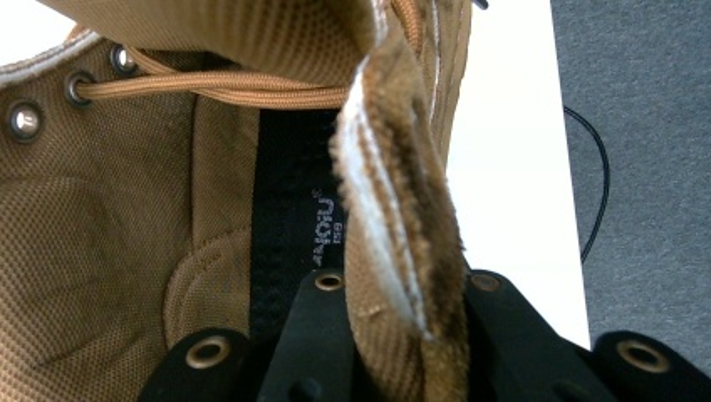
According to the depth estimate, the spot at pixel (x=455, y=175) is 13.8 in from the camera.
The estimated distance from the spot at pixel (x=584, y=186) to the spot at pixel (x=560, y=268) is 26.6 in.
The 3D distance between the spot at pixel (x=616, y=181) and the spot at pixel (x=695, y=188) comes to 6.4 in.
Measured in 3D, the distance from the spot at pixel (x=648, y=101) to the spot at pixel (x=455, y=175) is 32.1 in.
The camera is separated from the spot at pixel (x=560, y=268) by 13.2 in.
